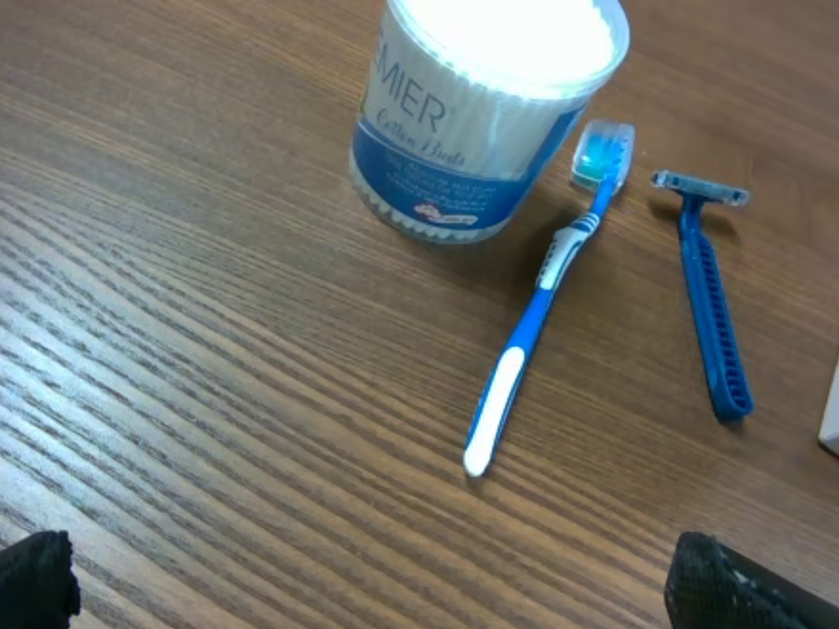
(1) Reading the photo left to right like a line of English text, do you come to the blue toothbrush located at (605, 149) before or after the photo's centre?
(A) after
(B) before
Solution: A
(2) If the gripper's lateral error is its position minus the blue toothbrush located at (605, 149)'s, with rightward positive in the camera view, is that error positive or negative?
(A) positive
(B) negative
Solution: B
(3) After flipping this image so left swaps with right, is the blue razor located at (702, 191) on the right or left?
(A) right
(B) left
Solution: B
